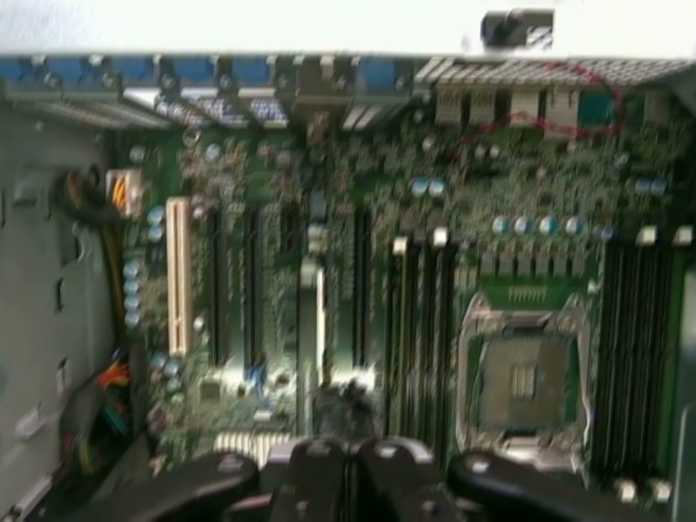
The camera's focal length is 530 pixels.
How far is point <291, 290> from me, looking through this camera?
303 mm
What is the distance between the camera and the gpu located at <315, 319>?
235 mm
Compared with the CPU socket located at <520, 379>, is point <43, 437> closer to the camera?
yes
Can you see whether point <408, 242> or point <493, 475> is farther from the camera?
point <408, 242>
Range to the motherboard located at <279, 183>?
294 mm
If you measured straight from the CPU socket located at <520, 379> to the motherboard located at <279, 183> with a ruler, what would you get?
180 mm
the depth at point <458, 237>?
285 mm
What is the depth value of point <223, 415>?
310 mm
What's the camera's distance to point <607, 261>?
310 mm
